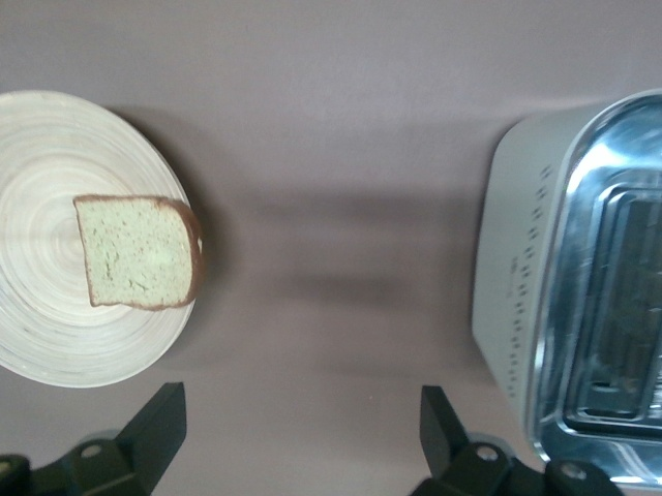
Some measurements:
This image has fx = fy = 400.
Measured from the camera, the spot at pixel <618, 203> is 0.22 m away.
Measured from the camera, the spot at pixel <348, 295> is 0.44 m away.
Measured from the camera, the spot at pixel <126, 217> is 0.41 m away.
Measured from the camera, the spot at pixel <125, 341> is 0.47 m away.
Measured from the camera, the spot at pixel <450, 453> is 0.11 m away.
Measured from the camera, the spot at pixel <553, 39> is 0.36 m away.
